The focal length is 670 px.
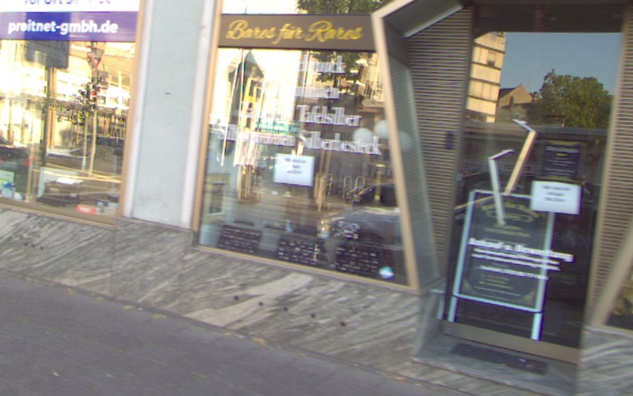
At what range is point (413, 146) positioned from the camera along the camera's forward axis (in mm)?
5342

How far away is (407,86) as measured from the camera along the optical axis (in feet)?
17.7

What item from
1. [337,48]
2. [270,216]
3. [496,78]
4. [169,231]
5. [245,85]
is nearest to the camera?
[337,48]

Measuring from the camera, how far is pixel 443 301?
561cm

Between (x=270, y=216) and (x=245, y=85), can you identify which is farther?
(x=270, y=216)

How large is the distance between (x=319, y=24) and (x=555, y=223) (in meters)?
2.33

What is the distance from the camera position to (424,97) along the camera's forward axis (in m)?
5.42

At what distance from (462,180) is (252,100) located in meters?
1.89

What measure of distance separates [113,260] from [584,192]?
364 cm

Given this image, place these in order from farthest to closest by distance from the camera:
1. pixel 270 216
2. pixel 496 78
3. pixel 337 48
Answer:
pixel 496 78 > pixel 270 216 > pixel 337 48

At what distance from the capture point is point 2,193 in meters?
6.29

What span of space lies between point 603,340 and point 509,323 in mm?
2100

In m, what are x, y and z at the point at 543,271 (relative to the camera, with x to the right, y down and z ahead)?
(1.68, 0.53, 5.46)

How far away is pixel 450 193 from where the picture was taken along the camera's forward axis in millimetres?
5382

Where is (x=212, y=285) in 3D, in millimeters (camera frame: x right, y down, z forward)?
(-799, 648, 5130)

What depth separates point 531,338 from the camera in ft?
18.8

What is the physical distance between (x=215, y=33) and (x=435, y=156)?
6.38 feet

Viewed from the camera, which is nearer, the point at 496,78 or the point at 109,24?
the point at 109,24

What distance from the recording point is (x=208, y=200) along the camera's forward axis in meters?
5.44

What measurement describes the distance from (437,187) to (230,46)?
191cm

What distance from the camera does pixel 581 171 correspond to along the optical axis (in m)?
5.14

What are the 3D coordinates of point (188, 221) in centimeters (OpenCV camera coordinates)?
(-103, 18, 532)

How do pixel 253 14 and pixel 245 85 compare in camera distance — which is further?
pixel 245 85
